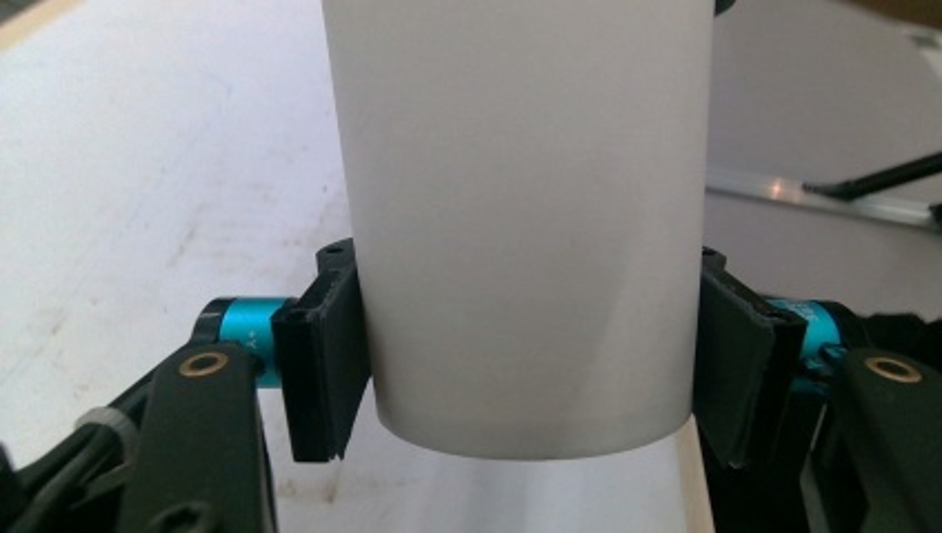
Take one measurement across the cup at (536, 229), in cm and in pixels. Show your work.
Physical size ≈ 4.8 cm
Edges: (354, 229), (700, 229)
Size in pixels = 700 - 354 = 346 px
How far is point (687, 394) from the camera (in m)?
0.072
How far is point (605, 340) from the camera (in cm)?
6.1
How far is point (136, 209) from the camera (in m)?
0.281
